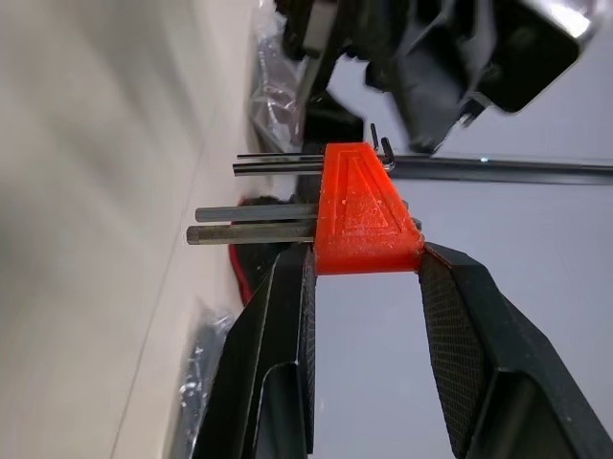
* **camera range to the surface at (329, 214):** 10 centimetres
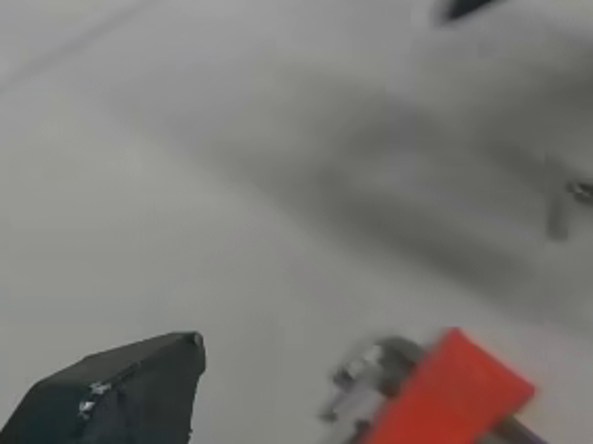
* **camera range to the surface at (529, 396):** 21 centimetres
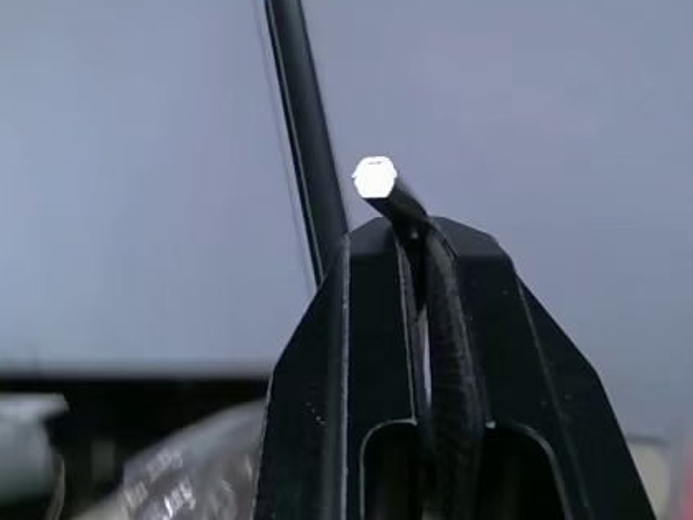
* **camera range to the surface at (509, 379):** 7 centimetres
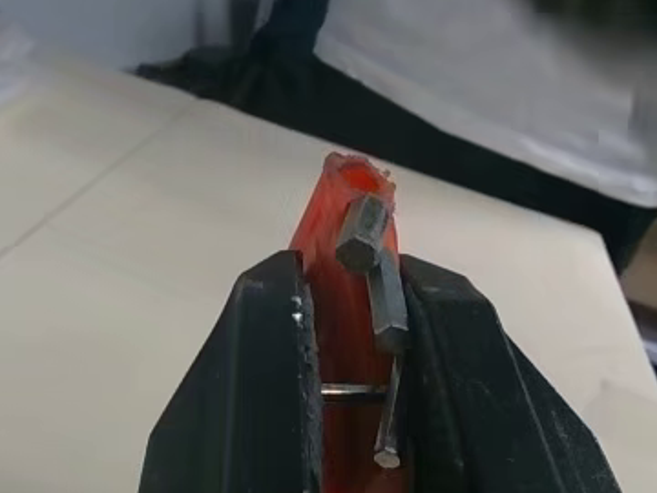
* **camera range to the surface at (433, 406):** 7 centimetres
